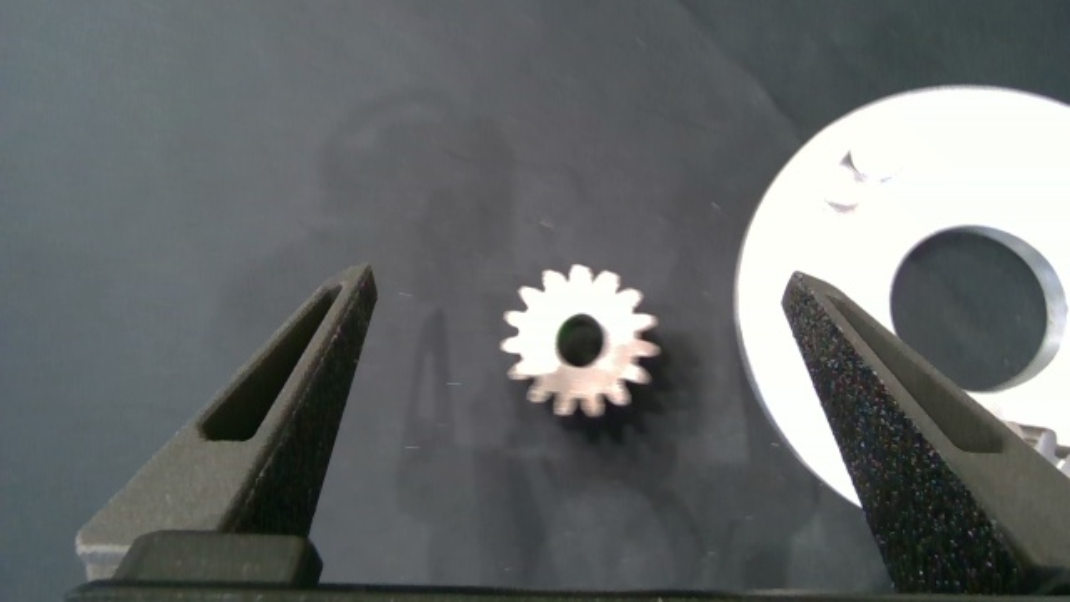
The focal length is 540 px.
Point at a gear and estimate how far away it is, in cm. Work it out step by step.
Pixel: (577, 298)
Endpoints: (502, 341), (649, 341)
Size in pixels = 649 - 502 = 147 px
Real size ≈ 4.0 cm
Distance from the camera = focal length × real size / size in pixels = 540 × 4.0 / 147 = 14.7 cm
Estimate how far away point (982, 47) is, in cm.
17.7
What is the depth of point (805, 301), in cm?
11.4
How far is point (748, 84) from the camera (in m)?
0.181
